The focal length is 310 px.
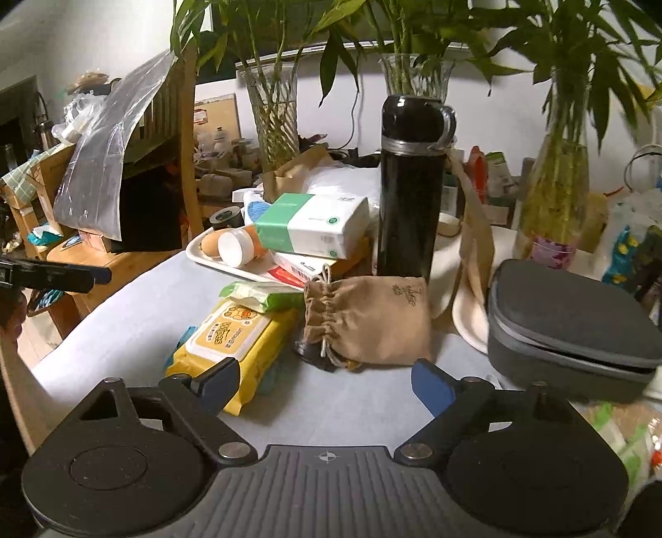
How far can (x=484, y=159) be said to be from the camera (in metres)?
0.618

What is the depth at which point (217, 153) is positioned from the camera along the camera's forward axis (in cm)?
109.7

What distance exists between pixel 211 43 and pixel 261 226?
37.6 cm

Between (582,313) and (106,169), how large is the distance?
87.9 centimetres

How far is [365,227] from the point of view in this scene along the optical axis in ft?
1.316

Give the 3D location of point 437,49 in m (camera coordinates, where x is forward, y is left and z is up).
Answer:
(0.289, -0.138, 0.302)

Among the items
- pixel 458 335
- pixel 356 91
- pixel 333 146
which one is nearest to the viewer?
pixel 458 335

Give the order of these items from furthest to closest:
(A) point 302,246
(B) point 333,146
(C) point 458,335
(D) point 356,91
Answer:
(B) point 333,146, (D) point 356,91, (A) point 302,246, (C) point 458,335

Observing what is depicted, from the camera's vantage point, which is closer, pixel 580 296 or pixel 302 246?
pixel 580 296

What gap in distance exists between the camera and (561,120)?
28.0 centimetres

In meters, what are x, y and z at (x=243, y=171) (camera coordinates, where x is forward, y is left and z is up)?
(0.976, 0.287, 0.393)

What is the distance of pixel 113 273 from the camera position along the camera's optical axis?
0.587 metres

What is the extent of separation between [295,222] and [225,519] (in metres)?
0.369

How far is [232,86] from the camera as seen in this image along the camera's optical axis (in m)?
1.094

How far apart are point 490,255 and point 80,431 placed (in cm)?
39.8

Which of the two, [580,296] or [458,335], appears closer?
[580,296]

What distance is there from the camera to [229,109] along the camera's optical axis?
1137 millimetres

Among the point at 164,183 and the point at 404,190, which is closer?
the point at 404,190

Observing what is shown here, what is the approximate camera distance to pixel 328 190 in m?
0.458

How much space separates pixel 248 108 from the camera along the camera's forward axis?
113.1 cm

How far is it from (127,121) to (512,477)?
2.669ft

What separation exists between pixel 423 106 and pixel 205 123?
1.308 meters

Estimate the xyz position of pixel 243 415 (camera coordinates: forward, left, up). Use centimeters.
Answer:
(27.0, 8.0, -12.1)
